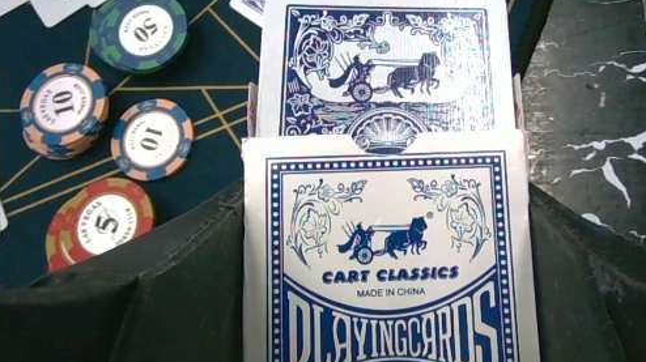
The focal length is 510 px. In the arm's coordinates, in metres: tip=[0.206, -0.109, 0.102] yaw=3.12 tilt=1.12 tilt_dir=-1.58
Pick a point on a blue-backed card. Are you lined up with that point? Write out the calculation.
Blue-backed card: pixel (382, 67)
Spot straight below the gripper: (390, 185)
Error right in the image ~ -0.001 m
Error up in the image ~ 0.026 m
Image right, in the arm's axes = (cos(yaw), sin(yaw)) = (cos(3.12), sin(3.12)) = (-1.000, 0.022)
Image up, in the arm's axes = (-sin(yaw), cos(yaw)) = (-0.022, -1.000)
Move = error right * image right + error up * image up = -0.001 * (-1.000, 0.022) + 0.026 * (-0.022, -1.000) = (0.000, -0.026) m
Goal = tip + move = (0.206, -0.109) + (0.000, -0.026) = (0.206, -0.135) m
Distance to move = sqrt(0.000**2 + (-0.026)**2) = 0.026 m
Lined up (within 0.02 m)? 0.026 >= 0.02, so no
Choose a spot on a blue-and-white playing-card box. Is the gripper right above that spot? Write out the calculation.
Blue-and-white playing-card box: pixel (390, 320)
Spot straight below the gripper: (390, 185)
Error right in the image ~ 0.002 m
Error up in the image ~ -0.033 m
Image right, in the arm's axes = (cos(yaw), sin(yaw)) = (cos(3.12), sin(3.12)) = (-1.000, 0.022)
Image up, in the arm's axes = (-sin(yaw), cos(yaw)) = (-0.022, -1.000)
Move = error right * image right + error up * image up = 0.002 * (-1.000, 0.022) + (-0.033) * (-0.022, -1.000) = (-0.001, 0.033) m
Goal = tip + move = (0.206, -0.109) + (-0.001, 0.033) = (0.205, -0.076) m
Distance to move = sqrt((-0.001)**2 + 0.033**2) = 0.033 m
Lined up (within 0.02 m)? 0.033 >= 0.02, so no
